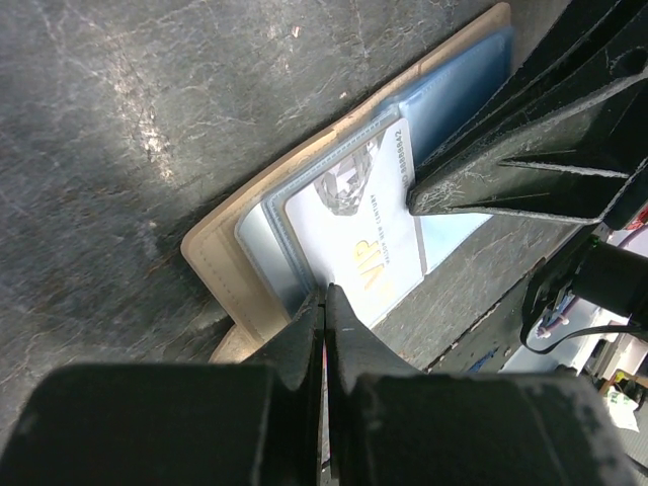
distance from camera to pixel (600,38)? 5 in
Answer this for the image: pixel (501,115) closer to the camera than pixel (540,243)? yes
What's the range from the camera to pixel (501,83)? 7 in
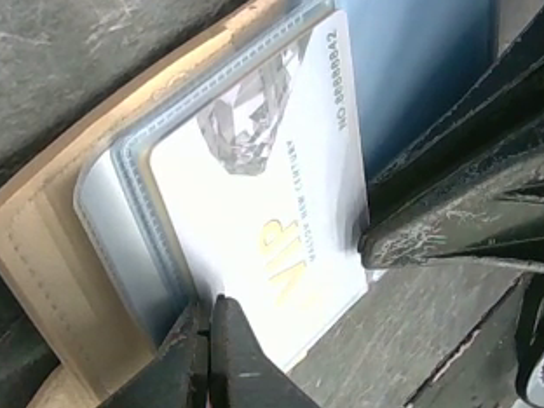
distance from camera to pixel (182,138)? 5 in
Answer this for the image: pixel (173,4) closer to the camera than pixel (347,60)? yes
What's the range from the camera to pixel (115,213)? 5 in
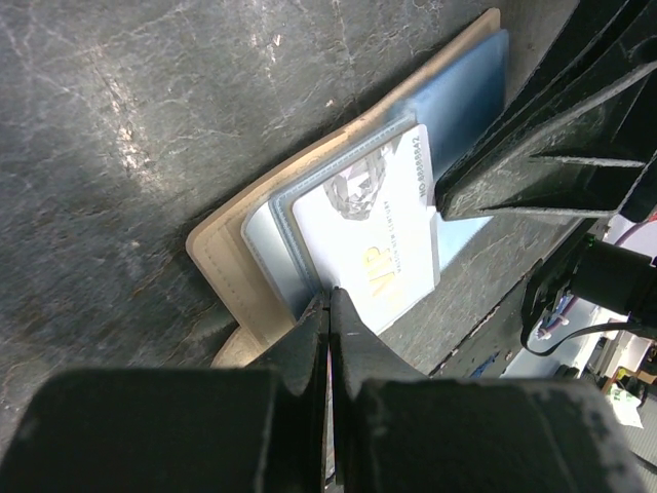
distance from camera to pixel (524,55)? 8 in
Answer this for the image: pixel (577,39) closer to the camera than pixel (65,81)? no
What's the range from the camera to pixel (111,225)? 4 in
